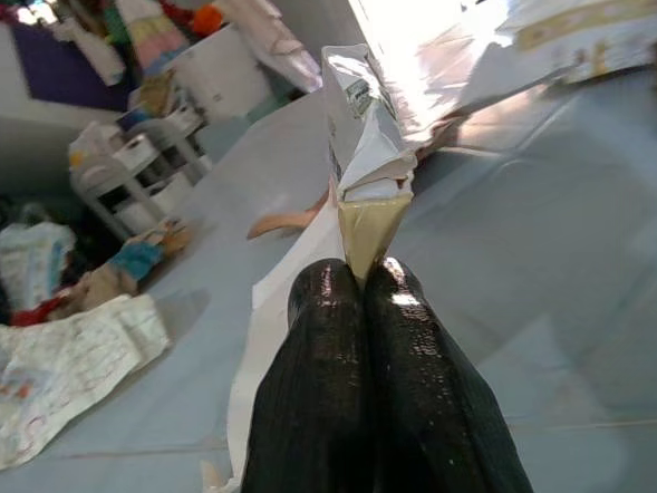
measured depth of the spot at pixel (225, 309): 0.287 m.
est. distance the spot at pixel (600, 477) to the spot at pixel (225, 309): 0.221 m.
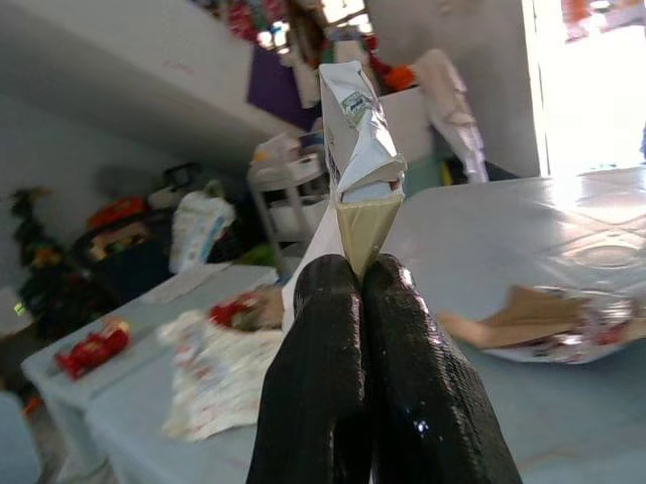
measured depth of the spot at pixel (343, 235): 0.091 m.
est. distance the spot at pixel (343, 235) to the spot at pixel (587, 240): 0.460 m.
